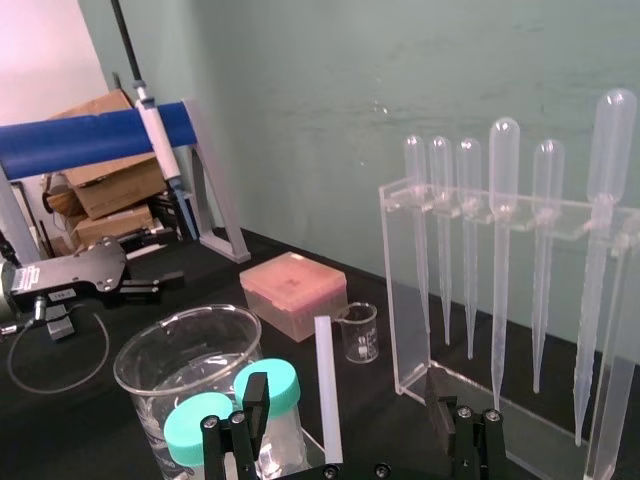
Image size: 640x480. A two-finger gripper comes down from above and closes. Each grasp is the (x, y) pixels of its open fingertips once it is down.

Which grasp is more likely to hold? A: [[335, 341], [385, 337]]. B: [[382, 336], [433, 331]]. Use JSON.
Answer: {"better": "A", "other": "finger_hits_object"}

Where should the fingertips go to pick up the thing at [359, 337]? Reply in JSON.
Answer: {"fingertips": [[331, 340], [388, 333]]}

